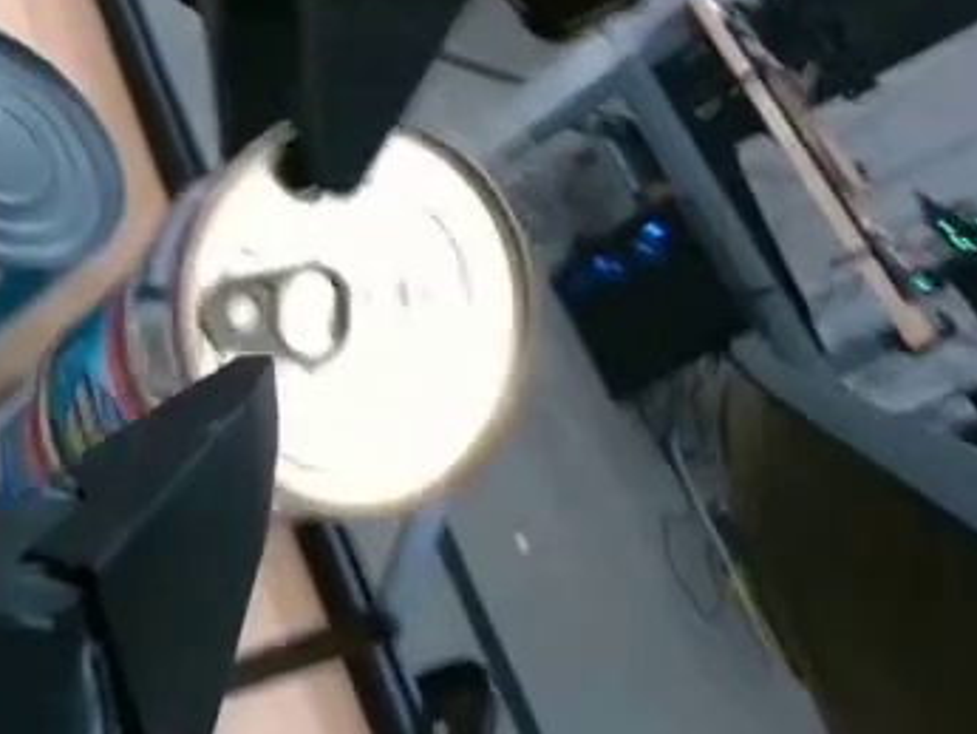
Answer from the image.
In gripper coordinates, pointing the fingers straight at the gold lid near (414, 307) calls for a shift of 1 cm to the left and 3 cm down.
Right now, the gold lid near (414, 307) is 10 cm from the gripper tips.
